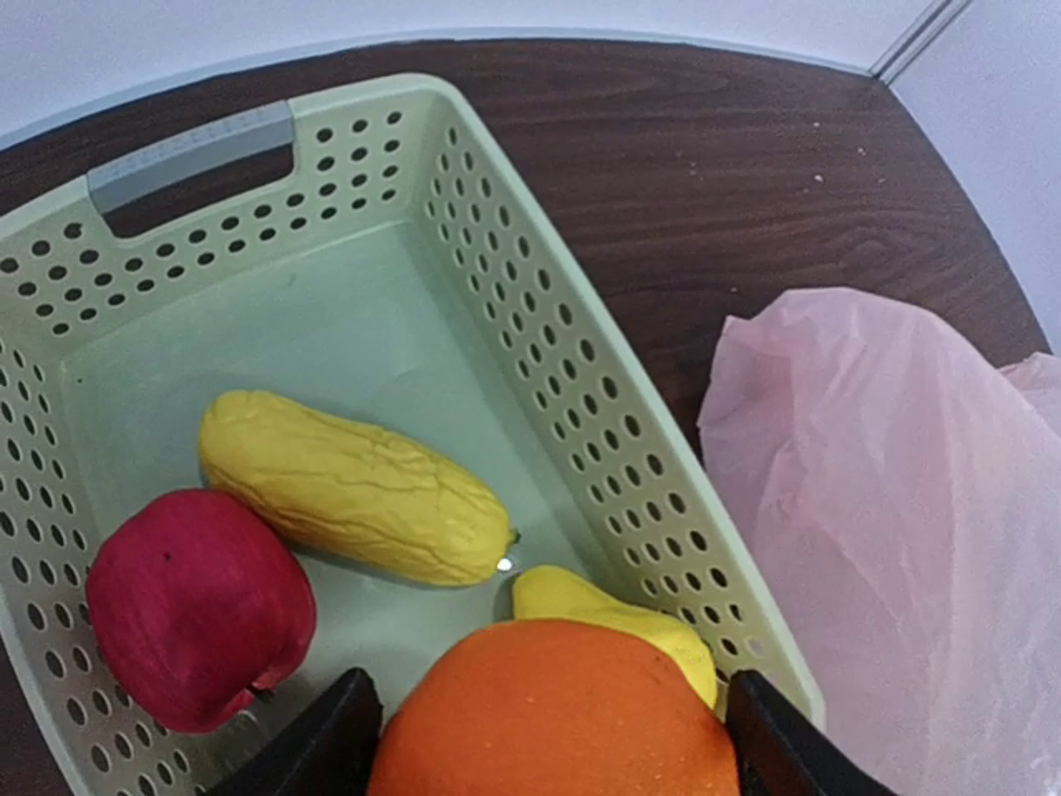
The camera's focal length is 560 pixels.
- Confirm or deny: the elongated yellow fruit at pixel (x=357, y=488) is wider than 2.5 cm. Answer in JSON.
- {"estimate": true}
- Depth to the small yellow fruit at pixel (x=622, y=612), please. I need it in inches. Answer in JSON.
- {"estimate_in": 7.1}
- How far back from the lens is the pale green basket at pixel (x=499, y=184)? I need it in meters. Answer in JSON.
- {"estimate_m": 0.189}
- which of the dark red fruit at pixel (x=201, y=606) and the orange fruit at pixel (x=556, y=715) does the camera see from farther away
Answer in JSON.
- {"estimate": "dark red fruit"}
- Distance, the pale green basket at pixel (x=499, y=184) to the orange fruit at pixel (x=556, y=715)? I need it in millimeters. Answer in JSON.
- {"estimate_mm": 172}
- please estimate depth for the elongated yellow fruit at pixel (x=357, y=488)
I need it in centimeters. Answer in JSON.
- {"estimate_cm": 17.3}
